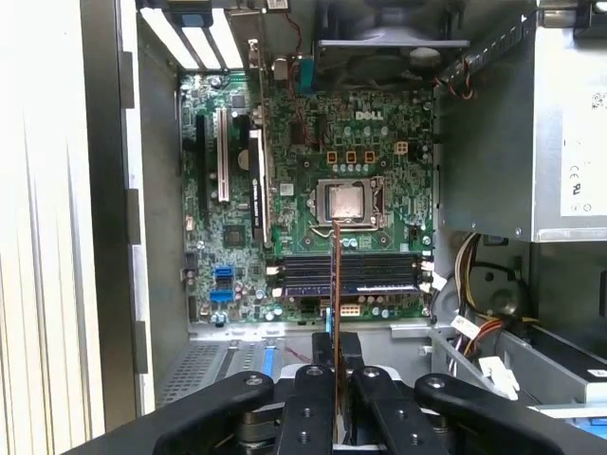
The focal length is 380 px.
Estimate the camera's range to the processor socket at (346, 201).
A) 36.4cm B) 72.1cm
A

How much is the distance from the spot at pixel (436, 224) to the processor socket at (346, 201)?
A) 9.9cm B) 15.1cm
A

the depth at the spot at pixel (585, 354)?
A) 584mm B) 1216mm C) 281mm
C

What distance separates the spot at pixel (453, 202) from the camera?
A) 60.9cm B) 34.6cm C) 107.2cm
B

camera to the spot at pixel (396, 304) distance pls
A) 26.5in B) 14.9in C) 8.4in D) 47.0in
B

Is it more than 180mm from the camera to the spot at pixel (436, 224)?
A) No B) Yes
B

